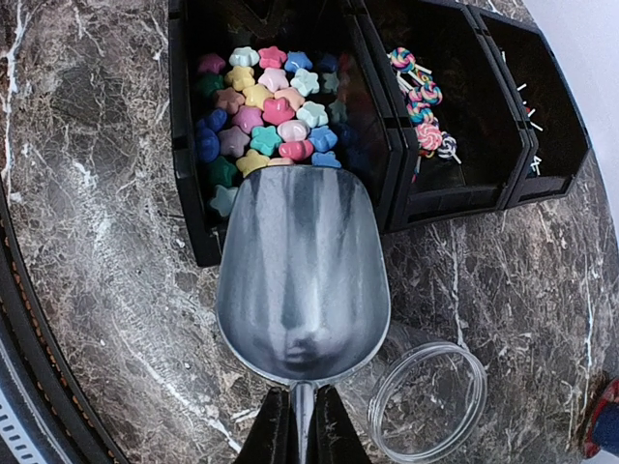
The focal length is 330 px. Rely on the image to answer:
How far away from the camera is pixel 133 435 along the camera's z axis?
0.22m

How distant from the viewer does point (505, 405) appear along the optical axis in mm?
300

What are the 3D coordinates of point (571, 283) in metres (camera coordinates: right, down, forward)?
(0.356, 0.067, 0.331)

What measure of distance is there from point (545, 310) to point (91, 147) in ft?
1.64

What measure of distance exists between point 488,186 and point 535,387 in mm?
285

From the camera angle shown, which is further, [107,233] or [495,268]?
[495,268]

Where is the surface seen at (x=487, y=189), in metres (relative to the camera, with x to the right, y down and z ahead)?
(0.146, -0.033, 0.228)

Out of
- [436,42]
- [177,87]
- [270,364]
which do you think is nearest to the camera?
[270,364]

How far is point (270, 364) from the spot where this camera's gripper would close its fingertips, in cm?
1.6

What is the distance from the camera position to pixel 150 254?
0.767 feet

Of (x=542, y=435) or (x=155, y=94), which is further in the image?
(x=542, y=435)

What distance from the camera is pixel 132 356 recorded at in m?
0.23

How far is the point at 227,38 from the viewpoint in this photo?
222mm

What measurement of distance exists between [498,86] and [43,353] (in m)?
0.43

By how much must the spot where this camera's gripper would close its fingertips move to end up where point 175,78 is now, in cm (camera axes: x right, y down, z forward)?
(-6.4, -13.1, 5.6)

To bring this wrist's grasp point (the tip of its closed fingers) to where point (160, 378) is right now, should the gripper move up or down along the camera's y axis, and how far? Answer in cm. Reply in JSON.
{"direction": "down", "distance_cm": 6.4}

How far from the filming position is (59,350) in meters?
0.21

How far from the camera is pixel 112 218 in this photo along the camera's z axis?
0.23m

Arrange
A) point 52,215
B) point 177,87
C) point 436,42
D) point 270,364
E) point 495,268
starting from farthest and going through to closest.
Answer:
point 495,268 → point 436,42 → point 52,215 → point 177,87 → point 270,364

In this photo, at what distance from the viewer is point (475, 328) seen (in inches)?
11.48

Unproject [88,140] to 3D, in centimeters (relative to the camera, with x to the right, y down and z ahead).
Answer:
(-17.3, -7.5, 22.6)

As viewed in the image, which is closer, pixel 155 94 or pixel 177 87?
pixel 177 87

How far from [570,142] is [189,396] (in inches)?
16.22

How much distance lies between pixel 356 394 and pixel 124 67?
13.73 inches

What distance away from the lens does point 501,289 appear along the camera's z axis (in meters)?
0.30

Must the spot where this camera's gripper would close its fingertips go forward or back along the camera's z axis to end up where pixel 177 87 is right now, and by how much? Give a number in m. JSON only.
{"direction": "forward", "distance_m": 0.055}

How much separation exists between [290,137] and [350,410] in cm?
23.1
